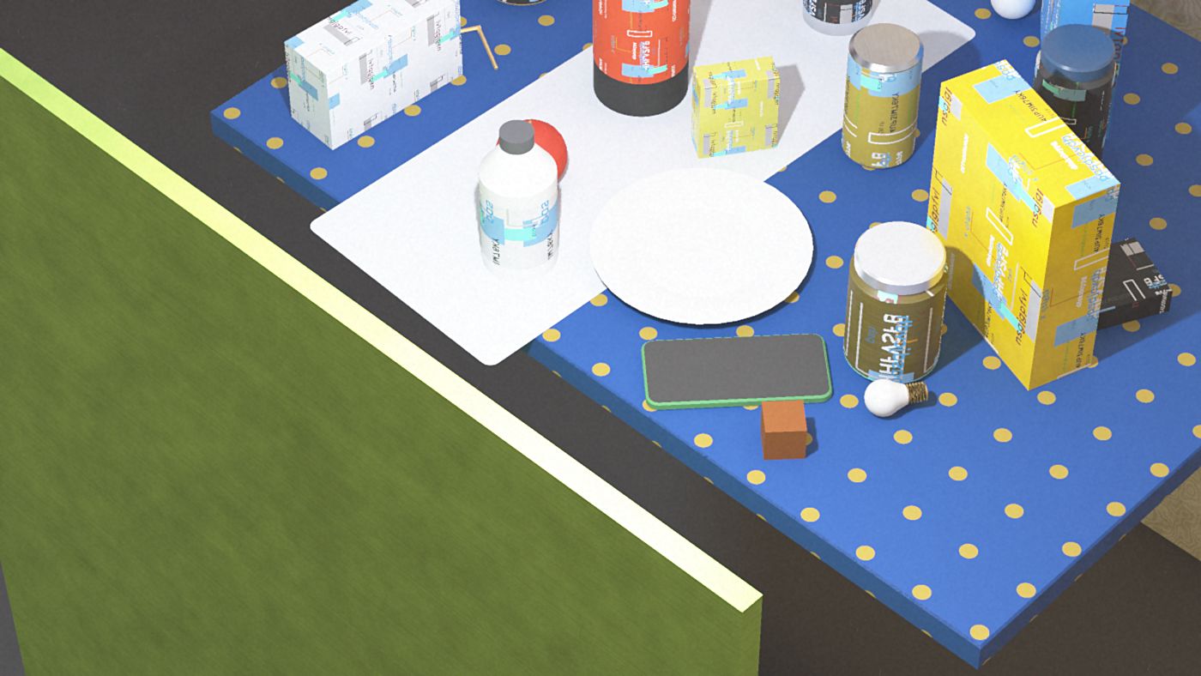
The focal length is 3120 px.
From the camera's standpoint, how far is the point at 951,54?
291.9cm

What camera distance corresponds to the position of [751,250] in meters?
2.731

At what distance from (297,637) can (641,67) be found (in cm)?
61.5

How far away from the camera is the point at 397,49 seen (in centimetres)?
281.2

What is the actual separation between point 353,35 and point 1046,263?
2.231 feet

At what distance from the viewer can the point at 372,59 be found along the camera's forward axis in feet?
9.171

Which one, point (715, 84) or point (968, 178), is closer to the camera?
point (968, 178)

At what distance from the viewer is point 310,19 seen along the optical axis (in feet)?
13.253

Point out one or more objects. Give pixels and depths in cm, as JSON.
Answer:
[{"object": "can", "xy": [882, 95], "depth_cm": 274.2}, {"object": "jar", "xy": [896, 303], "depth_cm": 254.9}]

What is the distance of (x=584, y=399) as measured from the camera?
3.575 metres

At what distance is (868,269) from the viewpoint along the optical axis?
8.359ft

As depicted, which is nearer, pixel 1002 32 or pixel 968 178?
pixel 968 178

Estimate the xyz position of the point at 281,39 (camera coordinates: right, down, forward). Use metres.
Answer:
(-0.409, -0.383, 4.011)

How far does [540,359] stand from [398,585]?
350mm

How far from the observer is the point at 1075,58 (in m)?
2.685

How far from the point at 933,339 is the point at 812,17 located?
45.7 cm

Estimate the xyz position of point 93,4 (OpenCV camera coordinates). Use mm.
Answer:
(-660, -433, 4060)

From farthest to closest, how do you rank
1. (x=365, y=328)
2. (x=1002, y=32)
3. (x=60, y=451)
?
(x=1002, y=32) > (x=60, y=451) > (x=365, y=328)
